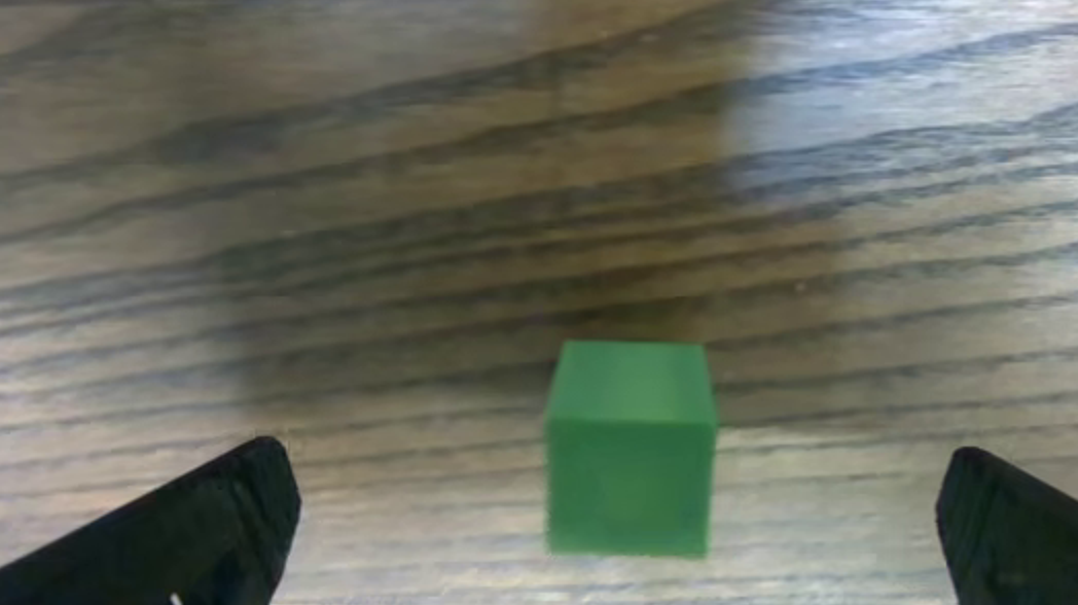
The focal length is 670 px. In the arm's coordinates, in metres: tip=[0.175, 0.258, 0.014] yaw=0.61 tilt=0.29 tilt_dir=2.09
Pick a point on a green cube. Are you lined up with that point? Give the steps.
Green cube: at (632, 451)
Where the gripper would land: (621, 468)
Error right in the picture: about 0.002 m
Error up in the picture: about 0.002 m
Picture right, in the arm's axes = (cos(yaw), sin(yaw)) = (cos(0.61), sin(0.61)) = (0.820, 0.573)
Picture up, in the arm's axes = (-sin(yaw), cos(yaw)) = (-0.573, 0.820)
Move = error right * picture right + error up * picture up = 0.002 * (0.820, 0.573) + 0.002 * (-0.573, 0.820) = (0.000, 0.003) m
New position = tip + move = (0.175, 0.258) + (0.000, 0.003) = (0.175, 0.261) m
Distance to move = sqrt(0.000^2 + 0.003^2) = 0.003 m
Lined up (within 0.02 m)? 0.003 < 0.02, so yes
